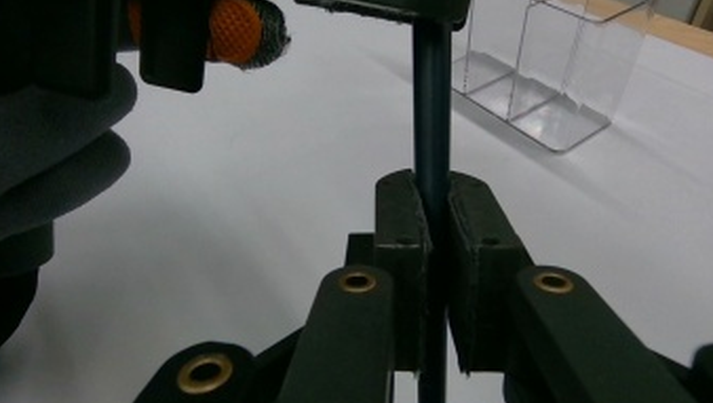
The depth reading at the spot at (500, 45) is 26.8 centimetres.
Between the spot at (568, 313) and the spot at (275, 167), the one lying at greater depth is the spot at (275, 167).
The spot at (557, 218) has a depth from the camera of 23.8 centimetres.
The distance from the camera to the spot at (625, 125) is 28.8 centimetres.
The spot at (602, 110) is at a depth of 27.0 centimetres.
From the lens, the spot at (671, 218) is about 23.1 centimetres away.
